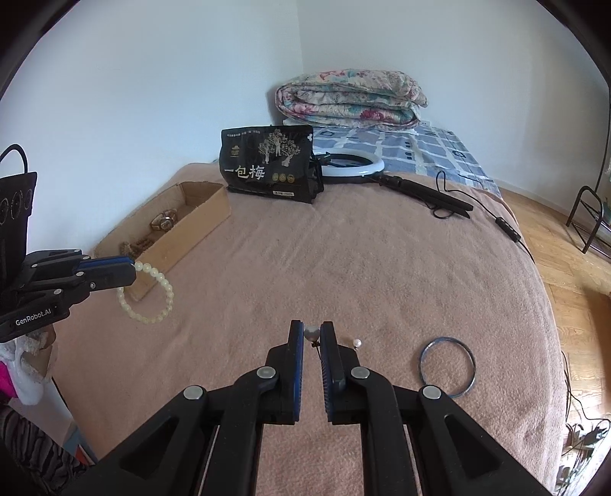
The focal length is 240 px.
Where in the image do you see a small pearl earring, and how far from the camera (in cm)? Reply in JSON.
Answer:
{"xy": [311, 333], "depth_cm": 12.0}

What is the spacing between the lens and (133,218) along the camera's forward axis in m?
0.386

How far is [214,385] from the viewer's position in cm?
20.8

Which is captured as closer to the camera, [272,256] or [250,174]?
[272,256]

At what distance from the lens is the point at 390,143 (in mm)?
801

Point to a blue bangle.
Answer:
(447, 366)

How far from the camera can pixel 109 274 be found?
5.15 inches

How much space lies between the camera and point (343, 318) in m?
0.258

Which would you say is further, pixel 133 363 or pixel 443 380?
pixel 133 363

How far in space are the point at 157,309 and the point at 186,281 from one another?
0.063 metres

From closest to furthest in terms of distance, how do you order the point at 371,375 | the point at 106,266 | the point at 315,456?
1. the point at 371,375
2. the point at 106,266
3. the point at 315,456

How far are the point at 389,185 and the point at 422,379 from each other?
0.403 meters

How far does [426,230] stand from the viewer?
364 millimetres

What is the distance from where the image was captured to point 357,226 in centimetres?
38.4

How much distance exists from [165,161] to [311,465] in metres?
0.832

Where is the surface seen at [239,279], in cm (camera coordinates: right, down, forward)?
(-9.2, 2.0, 31.4)

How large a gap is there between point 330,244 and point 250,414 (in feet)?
1.007

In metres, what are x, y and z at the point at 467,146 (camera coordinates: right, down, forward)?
(1.094, -0.811, 1.174)

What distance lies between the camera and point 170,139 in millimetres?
600
